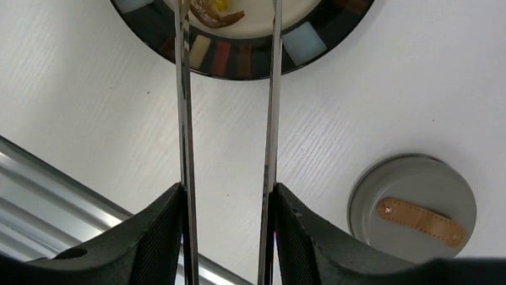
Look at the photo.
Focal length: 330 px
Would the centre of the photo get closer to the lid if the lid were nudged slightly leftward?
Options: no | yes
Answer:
yes
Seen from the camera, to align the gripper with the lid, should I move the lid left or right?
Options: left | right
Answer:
left
